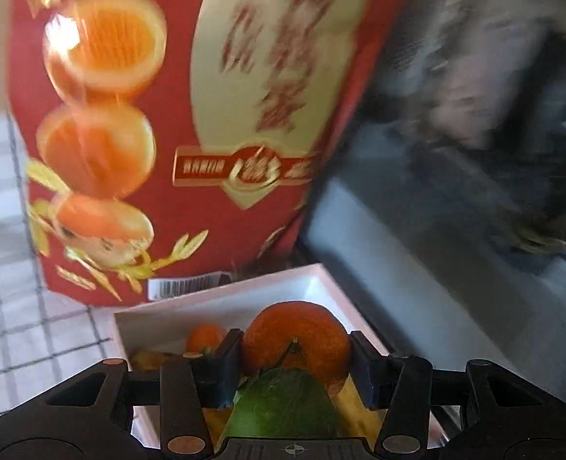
> Estimate the distance from the camera to point x=132, y=252. Report lengths in cm. No need to be exact.
It's about 26 centimetres away.
> So is point x=445, y=225 further from the camera than 60 centimetres, would you say? (yes/no)
No.
> Guess how far point x=173, y=427 is from the lens. Report lengths in cm. No need to be exact.
Close to 6 centimetres.
> please estimate depth for point x=24, y=382
Report lengths in cm. No need to be exact.
Its depth is about 24 centimetres.
